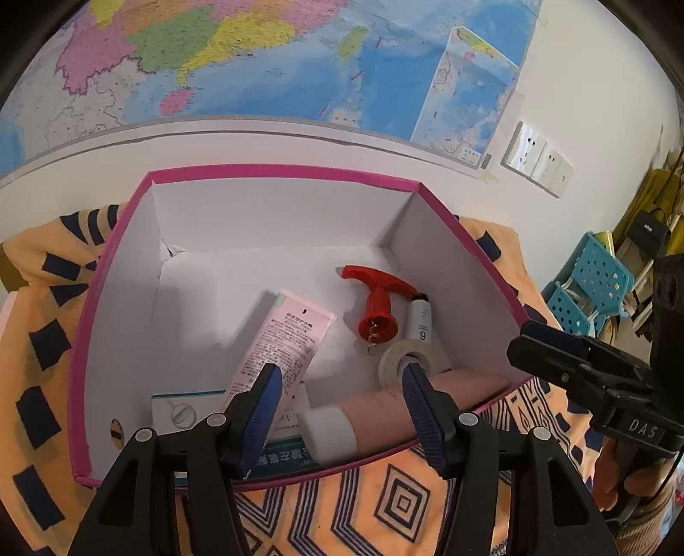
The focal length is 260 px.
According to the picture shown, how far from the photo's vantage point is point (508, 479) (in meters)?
0.175

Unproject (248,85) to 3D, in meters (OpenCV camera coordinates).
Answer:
(-0.093, -0.211, 0.181)

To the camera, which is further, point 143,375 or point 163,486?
point 143,375

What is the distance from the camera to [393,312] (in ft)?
0.900

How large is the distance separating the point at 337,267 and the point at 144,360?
221 millimetres

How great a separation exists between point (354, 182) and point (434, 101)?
0.509 ft

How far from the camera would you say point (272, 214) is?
0.255 metres

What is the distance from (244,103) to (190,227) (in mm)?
140

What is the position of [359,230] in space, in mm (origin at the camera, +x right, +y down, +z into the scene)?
(20, -85, 311)

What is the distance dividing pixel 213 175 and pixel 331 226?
14.4 cm

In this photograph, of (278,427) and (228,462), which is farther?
(278,427)

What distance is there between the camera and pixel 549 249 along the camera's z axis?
55.0cm

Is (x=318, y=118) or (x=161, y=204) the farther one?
(x=318, y=118)

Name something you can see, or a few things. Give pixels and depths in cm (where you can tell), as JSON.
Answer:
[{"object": "pink-edged box", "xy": [274, 173], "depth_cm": 22.0}, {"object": "white-and-blue carton", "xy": [193, 411], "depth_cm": 14.7}, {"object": "black cap", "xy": [420, 297], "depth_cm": 27.4}, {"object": "salmon-pink tube", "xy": [384, 416]}, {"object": "pale pink tube", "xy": [282, 342], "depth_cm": 17.8}, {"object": "red corkscrew", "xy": [378, 306], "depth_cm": 24.8}]

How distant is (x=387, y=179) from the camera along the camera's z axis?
259 mm

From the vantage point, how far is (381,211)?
0.295 meters

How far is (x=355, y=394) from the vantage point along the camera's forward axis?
208 millimetres

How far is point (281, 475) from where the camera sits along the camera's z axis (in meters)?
0.137
